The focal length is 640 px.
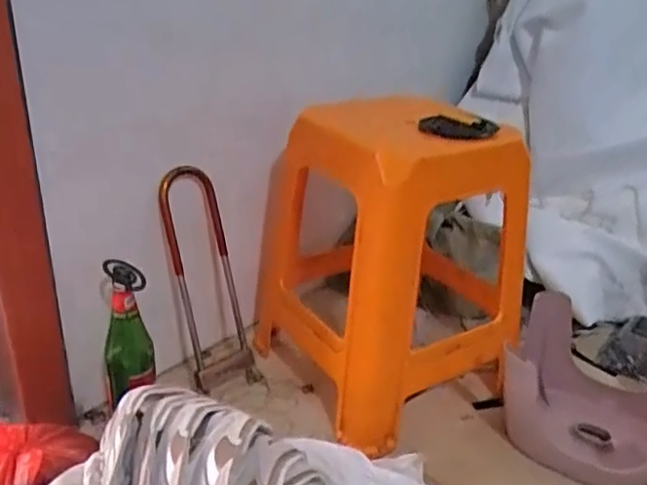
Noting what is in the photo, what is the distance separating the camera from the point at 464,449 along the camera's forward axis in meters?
1.053

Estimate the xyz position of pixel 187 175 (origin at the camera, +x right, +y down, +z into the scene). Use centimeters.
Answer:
(-19.6, -9.6, 92.7)

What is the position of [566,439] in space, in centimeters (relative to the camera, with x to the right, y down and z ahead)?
(39.1, 31.7, 103.2)

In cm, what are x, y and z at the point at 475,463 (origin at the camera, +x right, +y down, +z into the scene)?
(24.3, 35.2, 102.4)

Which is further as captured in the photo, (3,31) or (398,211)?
(398,211)

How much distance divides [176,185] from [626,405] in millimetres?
776

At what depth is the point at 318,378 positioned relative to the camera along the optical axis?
1.047 meters

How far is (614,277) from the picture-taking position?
1.296 metres

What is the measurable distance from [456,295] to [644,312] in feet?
1.372

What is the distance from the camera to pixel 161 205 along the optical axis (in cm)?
88.0

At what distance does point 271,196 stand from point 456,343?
1.394ft

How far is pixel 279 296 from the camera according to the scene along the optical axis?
1.155 metres

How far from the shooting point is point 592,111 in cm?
139.6

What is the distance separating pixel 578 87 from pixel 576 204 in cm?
27.2

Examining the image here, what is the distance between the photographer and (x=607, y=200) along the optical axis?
133.9 cm

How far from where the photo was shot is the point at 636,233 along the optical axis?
131.8cm

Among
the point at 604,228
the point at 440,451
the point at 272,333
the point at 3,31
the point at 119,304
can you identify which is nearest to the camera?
the point at 3,31

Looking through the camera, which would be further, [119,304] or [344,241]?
[344,241]

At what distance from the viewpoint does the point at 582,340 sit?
4.177 ft

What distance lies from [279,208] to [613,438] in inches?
26.45

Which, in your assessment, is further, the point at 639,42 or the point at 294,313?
the point at 639,42

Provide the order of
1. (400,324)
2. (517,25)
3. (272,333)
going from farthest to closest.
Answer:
(517,25)
(272,333)
(400,324)

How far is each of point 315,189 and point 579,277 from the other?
0.590 metres
